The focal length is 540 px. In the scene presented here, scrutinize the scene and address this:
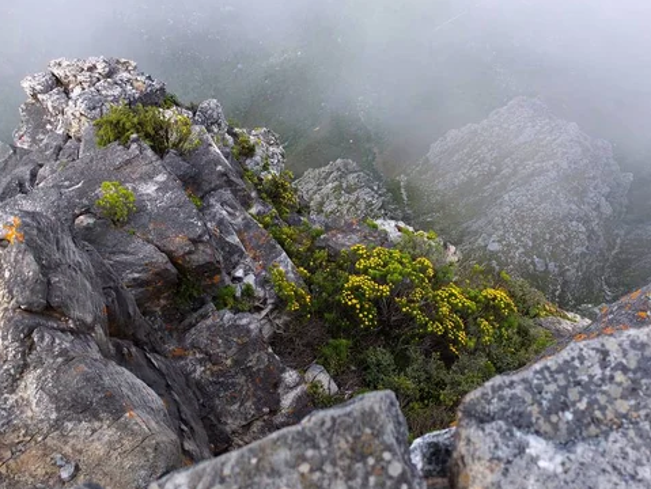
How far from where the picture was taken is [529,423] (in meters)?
3.77

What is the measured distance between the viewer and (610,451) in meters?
3.60

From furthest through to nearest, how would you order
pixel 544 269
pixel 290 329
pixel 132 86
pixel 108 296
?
pixel 544 269 > pixel 132 86 > pixel 290 329 > pixel 108 296

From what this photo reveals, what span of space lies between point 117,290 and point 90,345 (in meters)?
2.34

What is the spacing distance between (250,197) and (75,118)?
38.6 ft

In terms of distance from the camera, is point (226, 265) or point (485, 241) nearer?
point (226, 265)

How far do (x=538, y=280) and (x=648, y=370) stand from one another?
2522 inches

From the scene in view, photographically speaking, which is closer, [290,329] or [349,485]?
[349,485]

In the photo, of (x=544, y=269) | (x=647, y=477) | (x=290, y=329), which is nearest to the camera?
(x=647, y=477)

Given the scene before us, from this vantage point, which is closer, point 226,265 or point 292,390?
point 292,390

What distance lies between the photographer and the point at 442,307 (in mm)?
14389

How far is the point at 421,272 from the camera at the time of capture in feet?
50.0

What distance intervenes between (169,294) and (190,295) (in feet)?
1.75

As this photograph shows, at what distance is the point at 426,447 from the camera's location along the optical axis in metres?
4.36

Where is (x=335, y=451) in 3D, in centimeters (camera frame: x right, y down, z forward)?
(7, 141, 363)

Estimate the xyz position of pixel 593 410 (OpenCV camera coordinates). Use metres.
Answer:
(1.91, 1.19, 3.75)

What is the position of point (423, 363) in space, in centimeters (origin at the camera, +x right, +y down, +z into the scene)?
(252, 307, 1369)

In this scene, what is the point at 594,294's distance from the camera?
62.5 m

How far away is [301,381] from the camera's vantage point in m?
11.2

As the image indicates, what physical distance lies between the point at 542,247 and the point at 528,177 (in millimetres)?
15262

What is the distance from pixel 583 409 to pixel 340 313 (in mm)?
10596

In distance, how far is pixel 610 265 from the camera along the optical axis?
6819 centimetres

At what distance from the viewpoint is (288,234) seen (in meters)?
17.0
